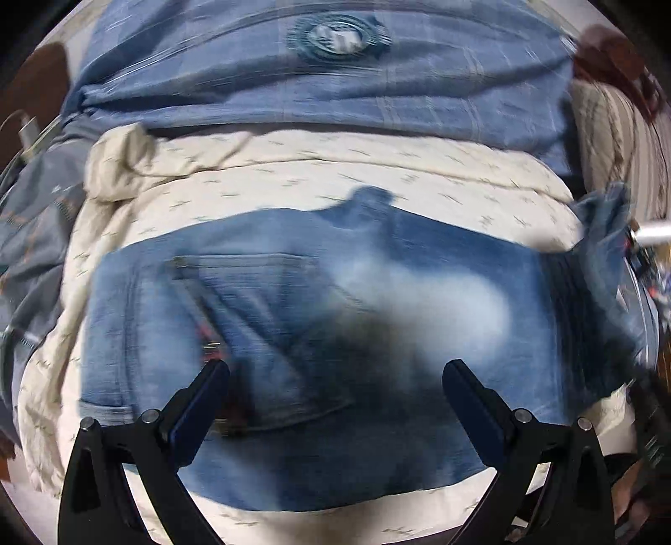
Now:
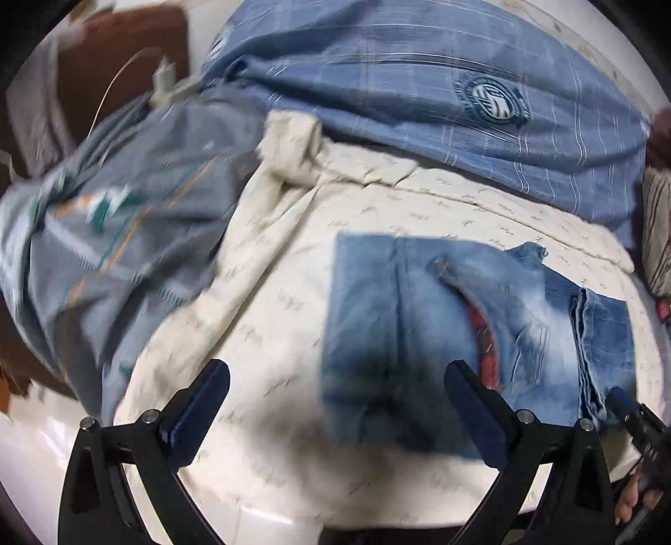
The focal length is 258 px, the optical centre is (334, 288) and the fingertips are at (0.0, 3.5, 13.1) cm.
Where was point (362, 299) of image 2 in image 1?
[103, 324]
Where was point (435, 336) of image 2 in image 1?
[153, 357]
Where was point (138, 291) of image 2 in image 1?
[9, 346]
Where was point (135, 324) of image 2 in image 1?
[13, 371]
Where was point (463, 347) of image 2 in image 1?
[183, 366]
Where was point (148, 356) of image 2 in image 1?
[20, 396]
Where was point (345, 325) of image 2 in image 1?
[90, 354]
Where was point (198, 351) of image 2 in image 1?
[46, 385]
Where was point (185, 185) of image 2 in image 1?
[29, 240]
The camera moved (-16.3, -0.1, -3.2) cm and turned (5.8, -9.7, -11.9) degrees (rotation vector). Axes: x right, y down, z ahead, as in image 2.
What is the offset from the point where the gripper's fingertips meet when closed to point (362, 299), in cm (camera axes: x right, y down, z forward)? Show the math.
In image 1: (103, 324)
Lens distortion: too large to triangulate
Depth by eye ≈ 18.2 cm
Right of the camera = (x − centre x) × depth ÷ focal length = (362 − 334) × 18.2 ÷ 258 = 2.0 cm
Down from the camera = (y − centre y) × depth ÷ focal length = (299 − 288) × 18.2 ÷ 258 = 0.8 cm
From the fingertips = (right, down, depth) − fingertips = (2.0, 0.8, 18.2) − (0.0, 3.5, 13.1) = (2.0, -2.7, 5.1) cm
Between the fingers? no
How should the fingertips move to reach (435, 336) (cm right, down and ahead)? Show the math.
In image 1: (153, 357)
Lens distortion: too large to triangulate
Depth by eye ≈ 16.8 cm
Right of the camera ≈ 7.1 cm
Down from the camera ≈ 3.4 cm
From the fingertips = (right, down, depth) − fingertips = (7.1, 3.4, 16.8) − (0.0, 3.5, 13.1) = (7.1, -0.1, 3.7) cm
Between the fingers? no
